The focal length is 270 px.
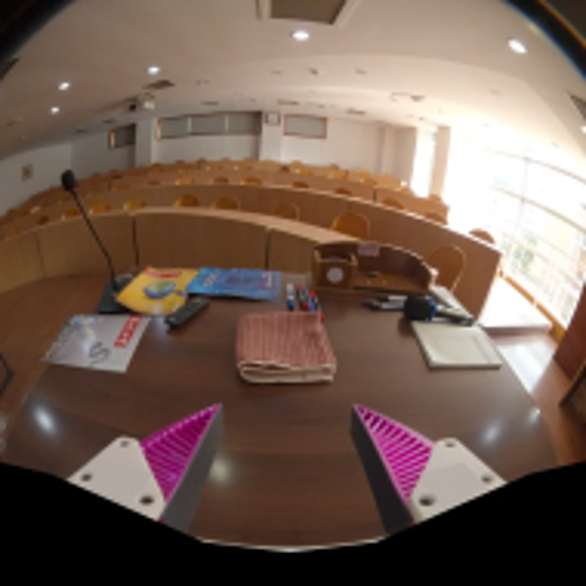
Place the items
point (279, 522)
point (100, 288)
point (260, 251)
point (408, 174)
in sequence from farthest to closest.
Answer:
point (408, 174)
point (100, 288)
point (260, 251)
point (279, 522)

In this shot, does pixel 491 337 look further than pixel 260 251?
Yes

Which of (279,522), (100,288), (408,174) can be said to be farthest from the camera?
(408,174)

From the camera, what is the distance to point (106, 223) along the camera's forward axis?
8.258ft

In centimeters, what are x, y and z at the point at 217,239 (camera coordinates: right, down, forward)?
(-69.5, -50.5, 240.0)

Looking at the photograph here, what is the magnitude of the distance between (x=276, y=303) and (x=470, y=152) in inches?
239.78

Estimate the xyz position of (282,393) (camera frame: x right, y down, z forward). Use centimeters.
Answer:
(-2.0, 18.4, 47.5)

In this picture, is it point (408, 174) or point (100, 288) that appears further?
point (408, 174)

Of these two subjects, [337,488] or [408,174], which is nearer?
[337,488]

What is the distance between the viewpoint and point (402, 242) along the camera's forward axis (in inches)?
108.25

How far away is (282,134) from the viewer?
630.7 centimetres

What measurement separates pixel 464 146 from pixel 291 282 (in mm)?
5918

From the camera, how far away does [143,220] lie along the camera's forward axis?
8.238ft

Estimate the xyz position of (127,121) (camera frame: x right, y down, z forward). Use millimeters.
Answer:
(-4307, -4614, 4941)

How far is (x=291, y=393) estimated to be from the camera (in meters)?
0.477

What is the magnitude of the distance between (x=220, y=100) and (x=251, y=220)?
4.060 meters

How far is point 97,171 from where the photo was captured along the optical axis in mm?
5799

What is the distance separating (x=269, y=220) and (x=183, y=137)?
20.004 feet

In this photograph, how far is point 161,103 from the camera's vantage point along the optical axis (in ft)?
12.499

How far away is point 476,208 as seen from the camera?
4458 millimetres

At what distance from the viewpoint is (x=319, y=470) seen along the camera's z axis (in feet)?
1.114

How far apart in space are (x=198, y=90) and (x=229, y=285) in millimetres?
4371

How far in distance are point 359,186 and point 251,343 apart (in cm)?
389.5
